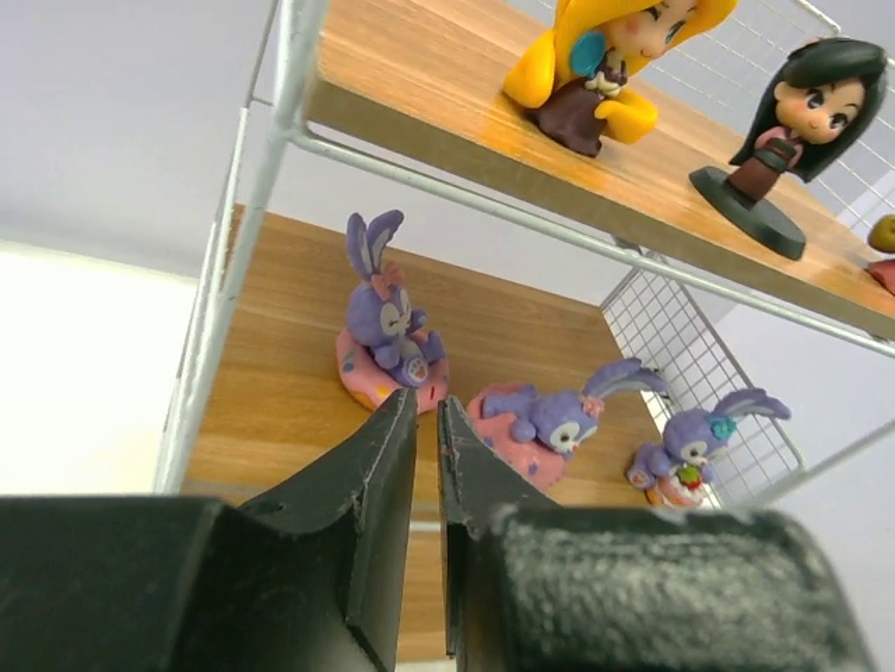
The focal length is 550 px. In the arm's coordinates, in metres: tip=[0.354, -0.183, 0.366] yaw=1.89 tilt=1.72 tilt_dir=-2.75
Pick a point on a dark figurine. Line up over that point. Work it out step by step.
Dark figurine: pixel (821, 98)
Where the gripper would land: (312, 562)
Offset right in the picture ≈ 0.085 m
Offset up in the picture ≈ 0.081 m
Picture right, in the arm's axes = (cos(yaw), sin(yaw)) = (cos(1.89), sin(1.89)) = (-0.314, 0.949)
Picture up, in the arm's axes = (-sin(yaw), cos(yaw)) = (-0.949, -0.314)
Move = offset right × picture right + offset up × picture up = 0.085 × (-0.314, 0.949) + 0.081 × (-0.949, -0.314) = (-0.104, 0.055) m
Target = tip + move = (0.354, -0.183) + (-0.104, 0.055) = (0.250, -0.128) m
Length of the move = √((-0.104)² + 0.055²) = 0.118 m
Already lined up (within 0.02 m)? 0.118 ≥ 0.02, so no
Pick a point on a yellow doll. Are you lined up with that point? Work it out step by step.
Yellow doll: pixel (569, 77)
Where the gripper would land: (312, 562)
Offset right in the picture ≈ 0.000 m
Offset up in the picture ≈ 0.046 m
Picture right, in the arm's axes = (cos(yaw), sin(yaw)) = (cos(1.89), sin(1.89)) = (-0.314, 0.949)
Picture up, in the arm's axes = (-sin(yaw), cos(yaw)) = (-0.949, -0.314)
Move = offset right × picture right + offset up × picture up = 0.000 × (-0.314, 0.949) + 0.046 × (-0.949, -0.314) = (-0.044, -0.014) m
Target = tip + move = (0.354, -0.183) + (-0.044, -0.014) = (0.310, -0.197) m
Length of the move = √((-0.044)² + (-0.014)²) = 0.046 m
Lined up (within 0.02 m)? 0.046 ≥ 0.02, so no
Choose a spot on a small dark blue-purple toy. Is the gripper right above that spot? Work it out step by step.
Small dark blue-purple toy: pixel (697, 434)
Where the gripper would land: (312, 562)
Offset right in the picture ≈ 0.181 m
Offset up in the picture ≈ 0.092 m
Picture right, in the arm's axes = (cos(yaw), sin(yaw)) = (cos(1.89), sin(1.89)) = (-0.314, 0.949)
Picture up, in the arm's axes = (-sin(yaw), cos(yaw)) = (-0.949, -0.314)
Move = offset right × picture right + offset up × picture up = 0.181 × (-0.314, 0.949) + 0.092 × (-0.949, -0.314) = (-0.144, 0.143) m
Target = tip + move = (0.354, -0.183) + (-0.144, 0.143) = (0.210, -0.040) m
Length of the move = √((-0.144)² + 0.143²) = 0.203 m
Lined up (within 0.02 m)? 0.203 ≥ 0.02, so no
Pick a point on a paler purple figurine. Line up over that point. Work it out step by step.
Paler purple figurine: pixel (383, 329)
Where the gripper would land: (312, 562)
Offset right in the picture ≈ 0.002 m
Offset up in the picture ≈ 0.094 m
Picture right, in the arm's axes = (cos(yaw), sin(yaw)) = (cos(1.89), sin(1.89)) = (-0.314, 0.949)
Picture up, in the arm's axes = (-sin(yaw), cos(yaw)) = (-0.949, -0.314)
Move = offset right × picture right + offset up × picture up = 0.002 × (-0.314, 0.949) + 0.094 × (-0.949, -0.314) = (-0.090, -0.028) m
Target = tip + move = (0.354, -0.183) + (-0.090, -0.028) = (0.264, -0.211) m
Length of the move = √((-0.090)² + (-0.028)²) = 0.094 m
Already lined up (within 0.02 m)? 0.094 ≥ 0.02, so no
